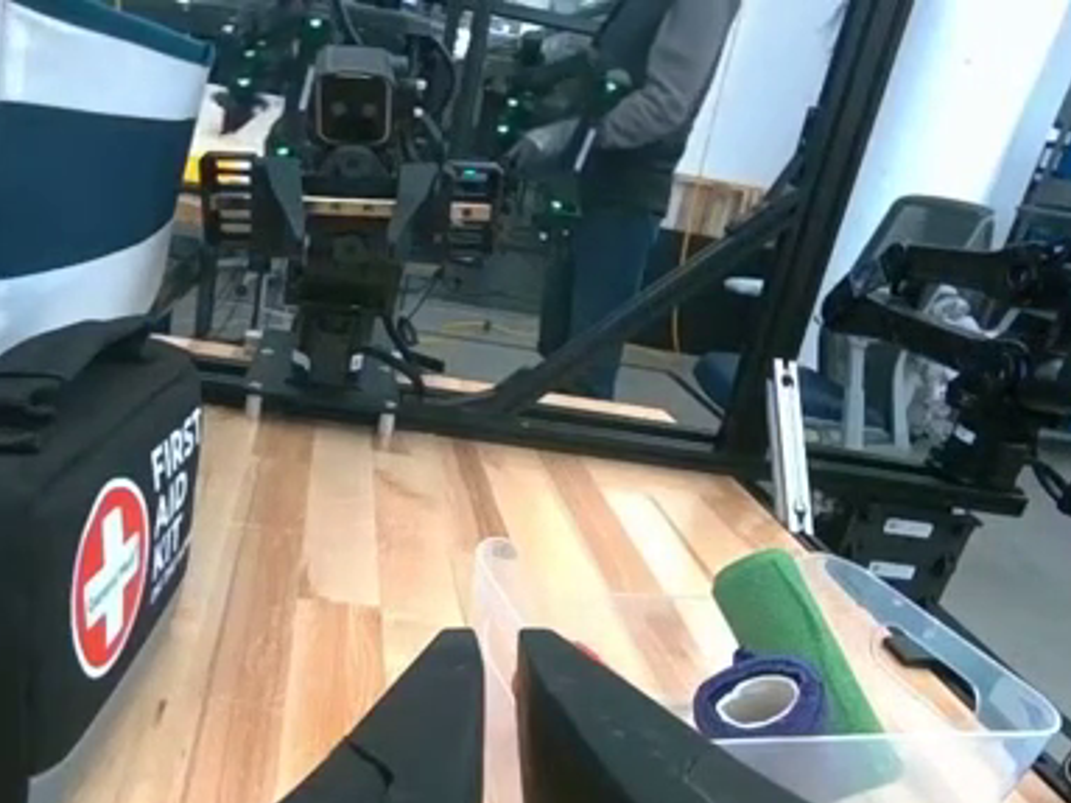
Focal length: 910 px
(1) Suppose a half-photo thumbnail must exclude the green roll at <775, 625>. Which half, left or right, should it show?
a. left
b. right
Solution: a. left
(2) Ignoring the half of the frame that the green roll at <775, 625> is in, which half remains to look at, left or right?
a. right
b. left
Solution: b. left
